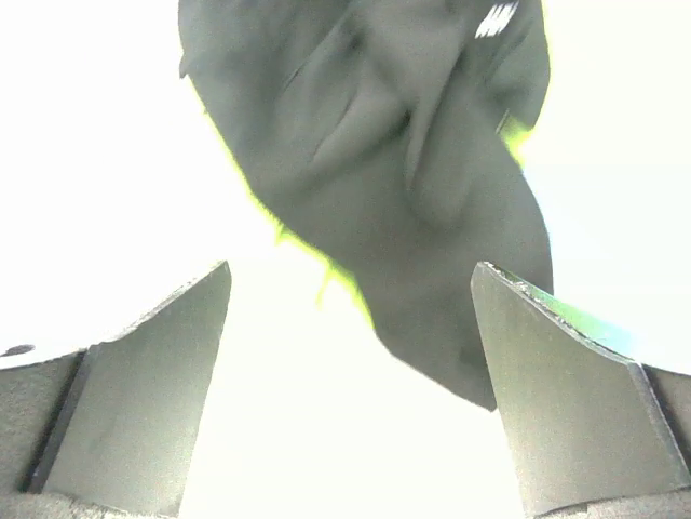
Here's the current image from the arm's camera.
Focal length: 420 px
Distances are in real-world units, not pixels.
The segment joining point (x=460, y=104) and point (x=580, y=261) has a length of 144 millimeters.
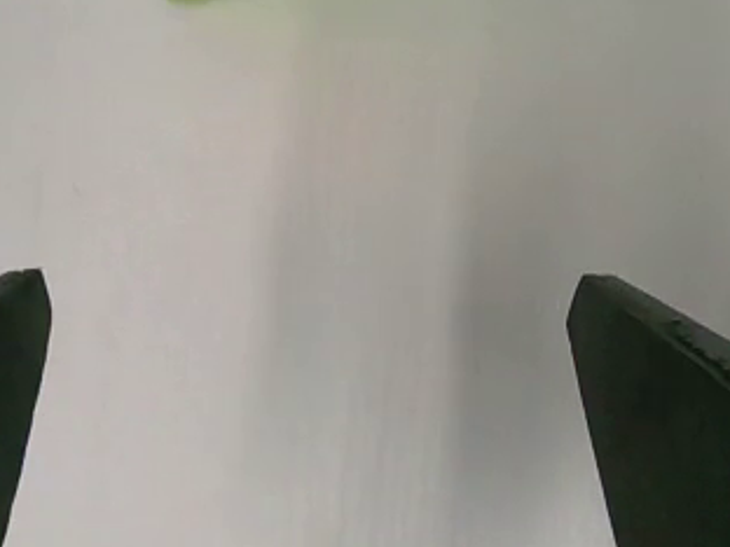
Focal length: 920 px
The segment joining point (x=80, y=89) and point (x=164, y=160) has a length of 58 millimeters.
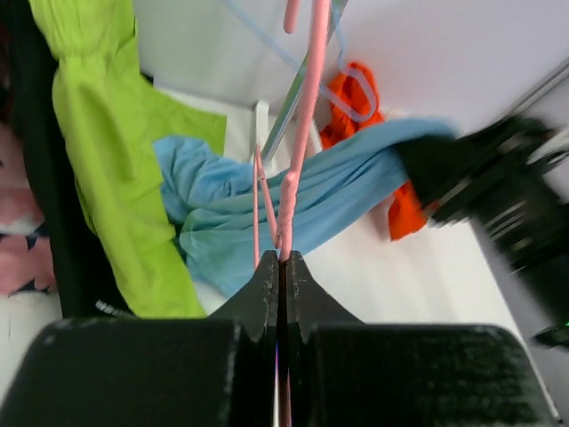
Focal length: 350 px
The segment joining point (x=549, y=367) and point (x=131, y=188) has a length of 968 millimeters.
